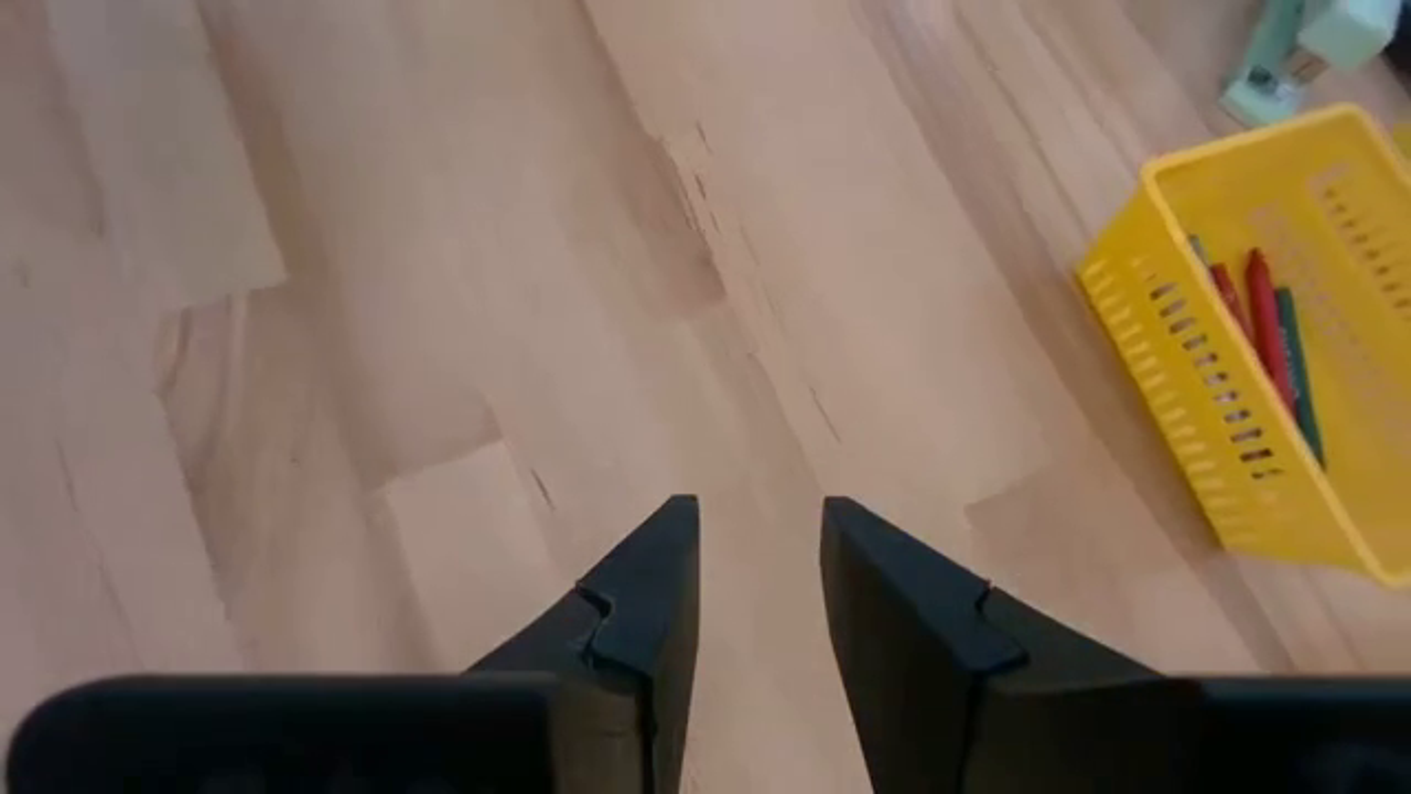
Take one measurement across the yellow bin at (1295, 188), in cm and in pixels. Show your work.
Actual span ≈ 14.8 cm
Edge pixels: (1244, 135), (1244, 550)
Span in pixels = 550 - 135 = 415 px
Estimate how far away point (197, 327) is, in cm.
22.8
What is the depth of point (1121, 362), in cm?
28.5
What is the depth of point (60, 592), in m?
0.200
